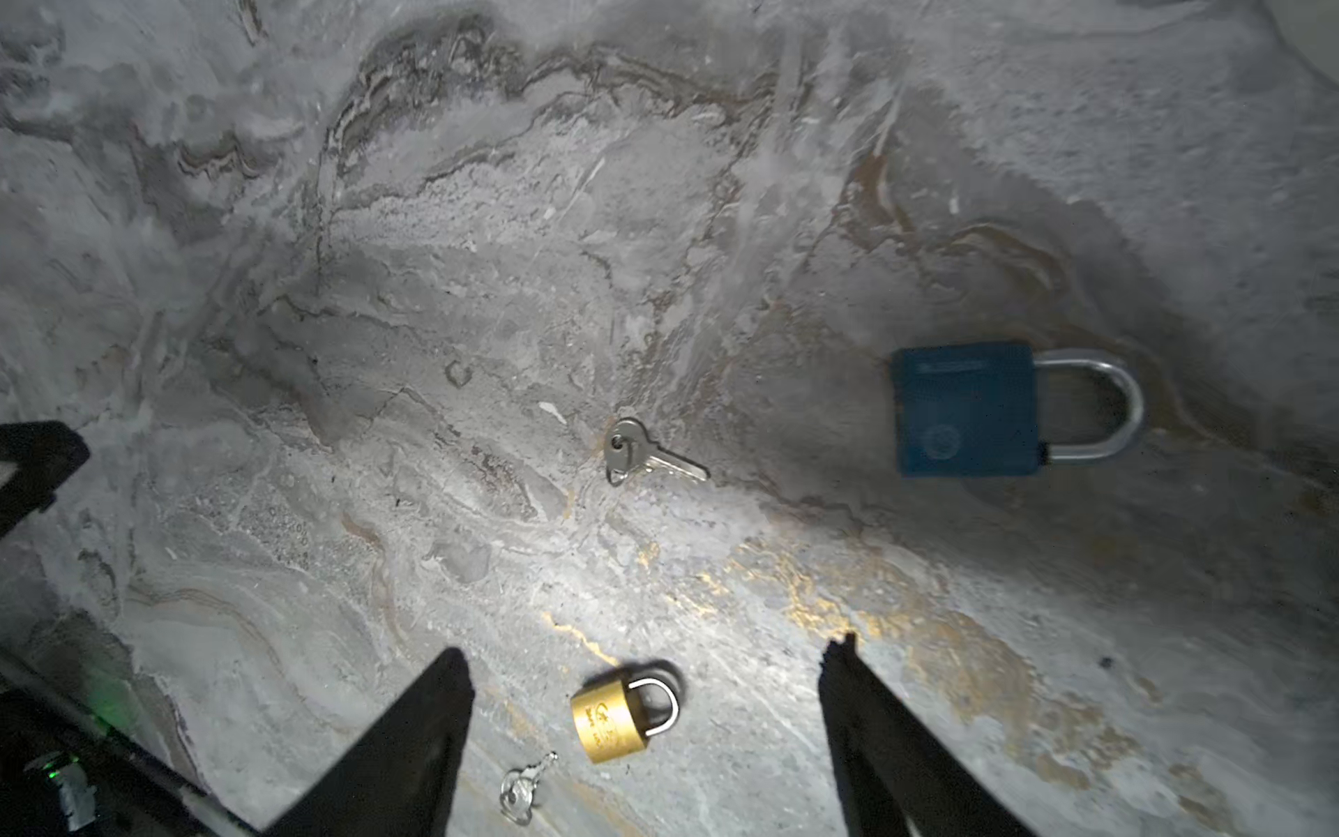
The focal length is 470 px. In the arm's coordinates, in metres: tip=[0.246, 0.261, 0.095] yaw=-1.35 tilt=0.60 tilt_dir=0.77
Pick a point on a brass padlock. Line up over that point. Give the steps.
Brass padlock: pixel (607, 707)
Spot straight below the gripper: (718, 560)
Gap right in the picture ≈ -0.040 m
Gap up in the picture ≈ -0.052 m
Picture right, in the arm's axes = (cos(yaw), sin(yaw)) = (cos(-1.35), sin(-1.35)) = (0.219, -0.976)
Picture up, in the arm's axes = (-sin(yaw), cos(yaw)) = (0.976, 0.219)
Move = gap right × picture right + gap up × picture up = -0.040 × (0.219, -0.976) + (-0.052) × (0.976, 0.219) = (-0.060, 0.028) m
New position = tip + move = (0.246, 0.261) + (-0.060, 0.028) = (0.186, 0.289) m
Distance to move = √((-0.060)² + 0.028²) = 0.066 m
Lined up before moving (within 0.02 m)? 0.066 ≥ 0.02, so no
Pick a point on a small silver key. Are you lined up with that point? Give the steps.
Small silver key: pixel (634, 455)
Spot straight below the gripper: (718, 560)
Gap right in the picture ≈ -0.032 m
Gap up in the picture ≈ 0.036 m
Picture right, in the arm's axes = (cos(yaw), sin(yaw)) = (cos(-1.35), sin(-1.35)) = (0.219, -0.976)
Picture up, in the arm's axes = (-sin(yaw), cos(yaw)) = (0.976, 0.219)
Move = gap right × picture right + gap up × picture up = -0.032 × (0.219, -0.976) + 0.036 × (0.976, 0.219) = (0.028, 0.039) m
New position = tip + move = (0.246, 0.261) + (0.028, 0.039) = (0.274, 0.300) m
Distance to move = √(0.028² + 0.039²) = 0.048 m
Lined up (within 0.02 m)? 0.048 ≥ 0.02, so no
